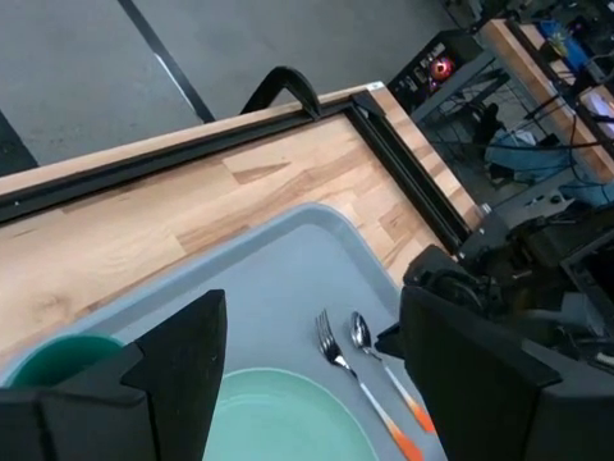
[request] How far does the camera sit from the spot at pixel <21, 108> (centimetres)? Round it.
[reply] ~131 centimeters
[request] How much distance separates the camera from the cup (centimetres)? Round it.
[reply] ~25 centimeters
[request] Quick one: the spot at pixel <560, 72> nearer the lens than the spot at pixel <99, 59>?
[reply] no
